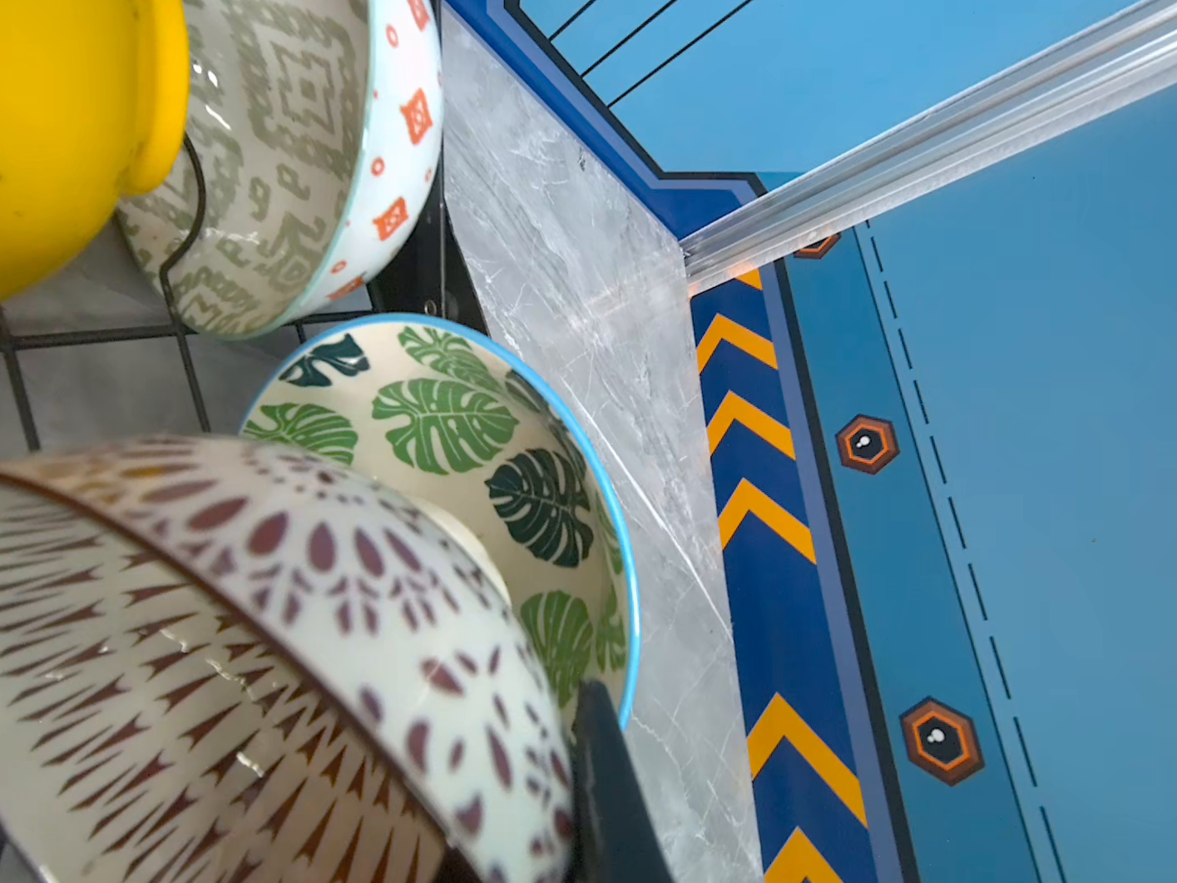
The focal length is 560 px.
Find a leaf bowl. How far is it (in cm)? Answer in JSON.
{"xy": [455, 427], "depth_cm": 17.6}
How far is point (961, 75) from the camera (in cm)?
43.9
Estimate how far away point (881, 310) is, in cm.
48.2
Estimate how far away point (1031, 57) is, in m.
0.426
